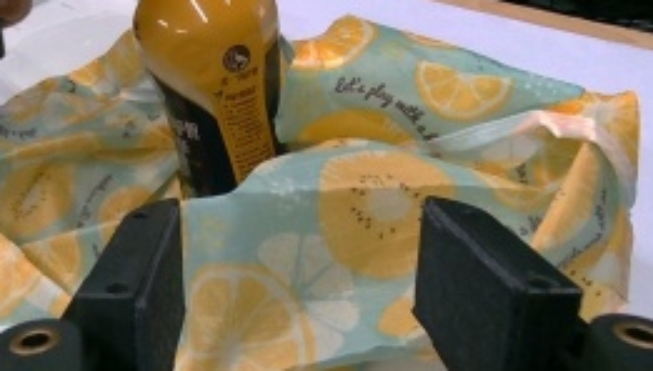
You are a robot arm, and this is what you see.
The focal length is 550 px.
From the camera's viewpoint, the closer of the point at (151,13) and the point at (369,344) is the point at (369,344).
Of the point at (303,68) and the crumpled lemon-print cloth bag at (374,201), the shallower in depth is the crumpled lemon-print cloth bag at (374,201).
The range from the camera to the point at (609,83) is 15in.
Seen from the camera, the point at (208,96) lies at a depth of 9in.
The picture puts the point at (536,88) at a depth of 8in.
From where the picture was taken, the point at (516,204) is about 8in away.
